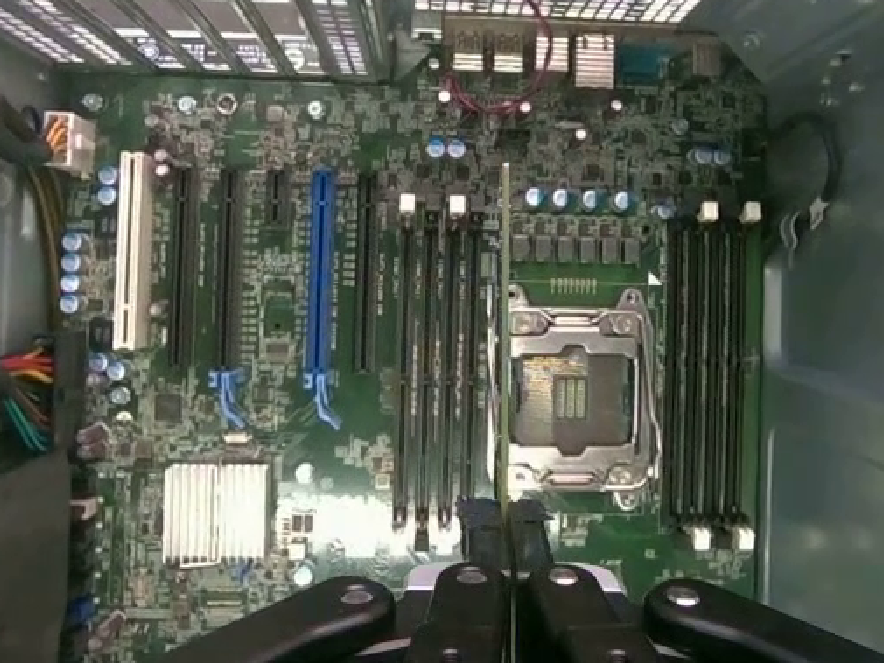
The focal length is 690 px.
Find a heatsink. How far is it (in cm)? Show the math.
Position in the image: (216, 502)
Endpoints: (163, 515), (268, 515)
Size in the image = 268 − 163 = 105 px
Real size ≈ 4.5 cm
Distance from the camera = focal length × real size ÷ size in the image = 690 × 4.5 ÷ 105 = 29.6 cm
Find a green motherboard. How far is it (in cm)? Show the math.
Position in the image: (298, 422)
Endpoints: (92, 374), (757, 364)
Size in the image = √((757 − 92)² + (374 − 364)²) = 665 px
Real size ≈ 30.3 cm
Distance from the camera = focal length × real size ÷ size in the image = 690 × 30.3 ÷ 665 = 31.4 cm
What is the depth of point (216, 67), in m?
0.300
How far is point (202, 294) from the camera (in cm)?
31.0
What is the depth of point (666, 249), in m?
0.324
